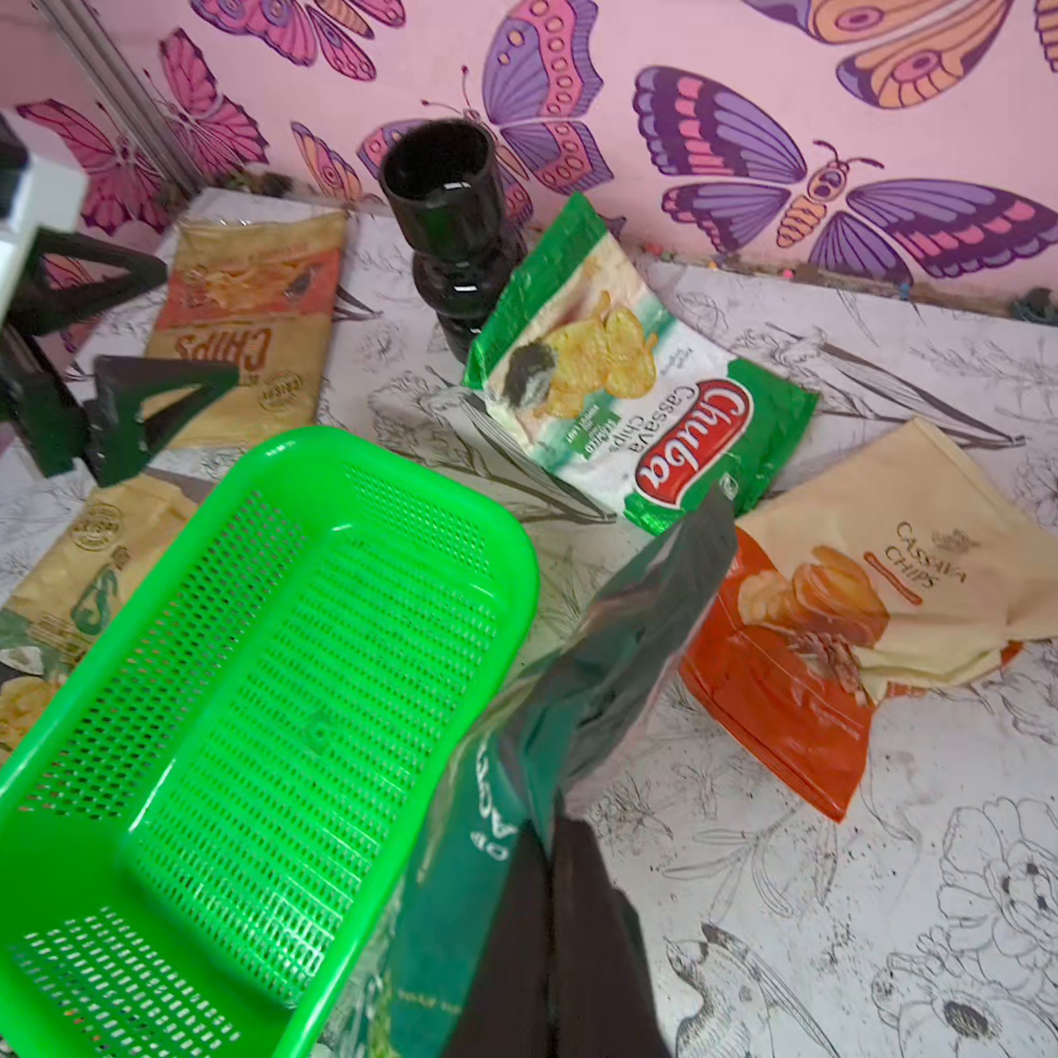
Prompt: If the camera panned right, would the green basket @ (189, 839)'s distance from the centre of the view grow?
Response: yes

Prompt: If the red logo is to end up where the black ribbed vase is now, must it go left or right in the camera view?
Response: left

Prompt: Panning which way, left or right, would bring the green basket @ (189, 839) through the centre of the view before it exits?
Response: left

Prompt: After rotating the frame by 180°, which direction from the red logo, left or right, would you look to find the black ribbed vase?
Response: right

